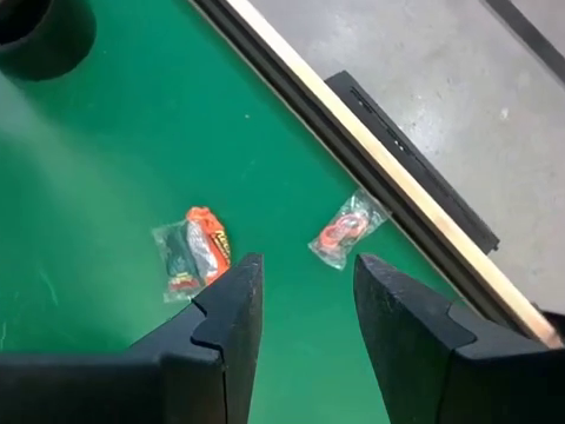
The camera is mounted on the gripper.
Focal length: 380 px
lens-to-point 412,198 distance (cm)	35.4
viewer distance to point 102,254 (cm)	34.4
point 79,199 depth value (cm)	35.0
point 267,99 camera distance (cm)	37.3
